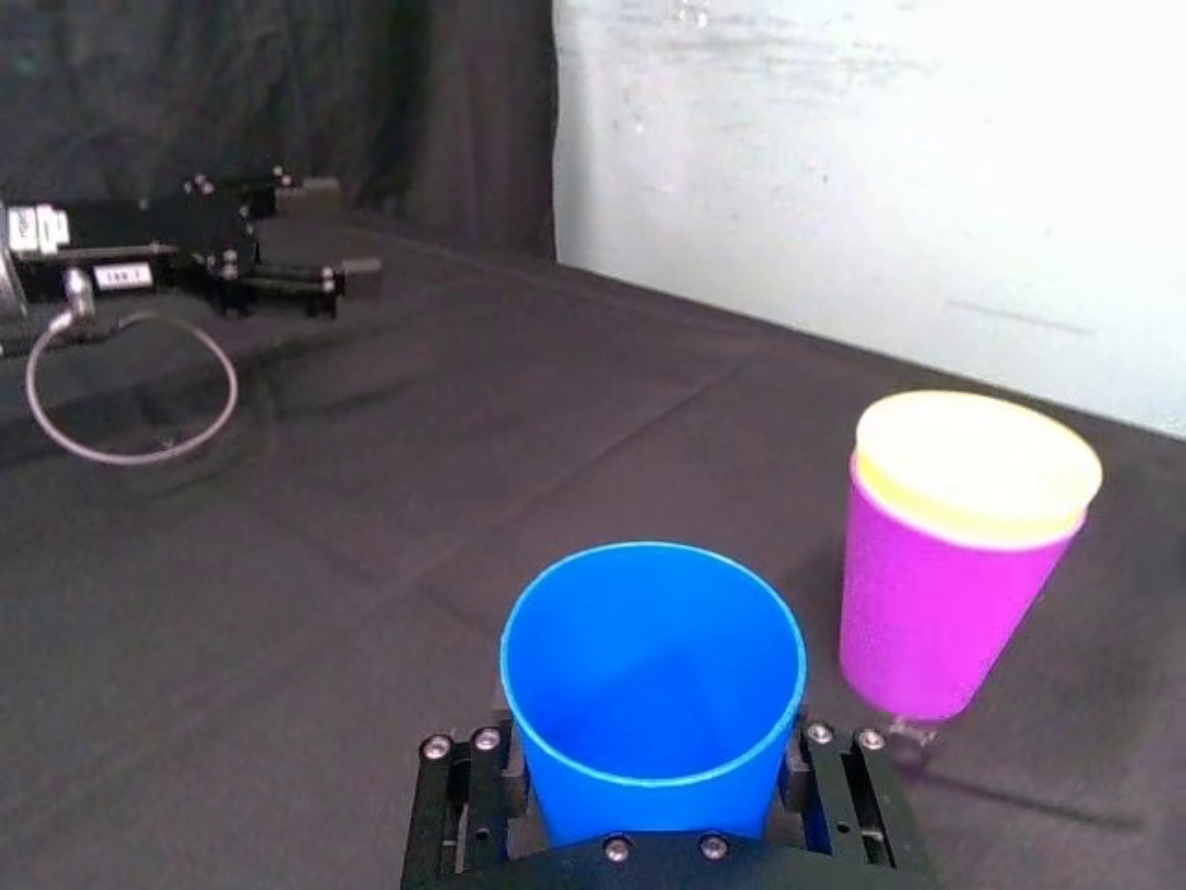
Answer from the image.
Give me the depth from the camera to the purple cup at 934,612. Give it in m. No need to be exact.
Roughly 0.21 meters.

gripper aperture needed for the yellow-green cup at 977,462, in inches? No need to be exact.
Roughly 2 inches.

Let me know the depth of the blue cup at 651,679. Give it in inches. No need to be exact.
The depth is 7 inches.

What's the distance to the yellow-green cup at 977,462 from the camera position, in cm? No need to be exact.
Approximately 20 centimeters.

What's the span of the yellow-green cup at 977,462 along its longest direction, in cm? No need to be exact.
10 centimeters or so.

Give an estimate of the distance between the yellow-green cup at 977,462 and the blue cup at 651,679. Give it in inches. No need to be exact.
Around 4 inches, point to point.

